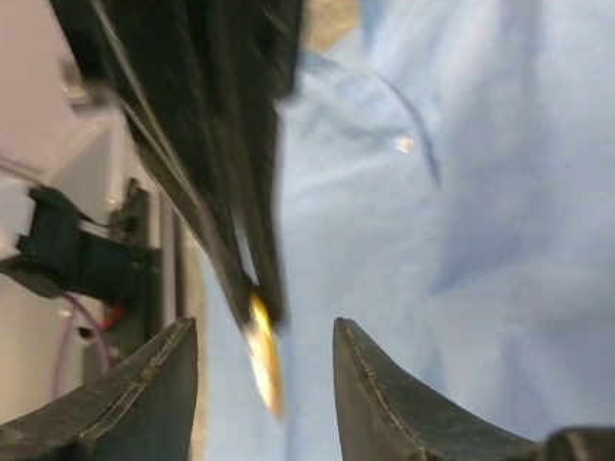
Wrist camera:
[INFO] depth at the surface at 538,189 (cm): 33
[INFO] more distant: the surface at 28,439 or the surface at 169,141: surface at 169,141
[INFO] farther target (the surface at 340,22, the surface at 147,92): surface at 340,22
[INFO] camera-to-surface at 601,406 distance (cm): 24
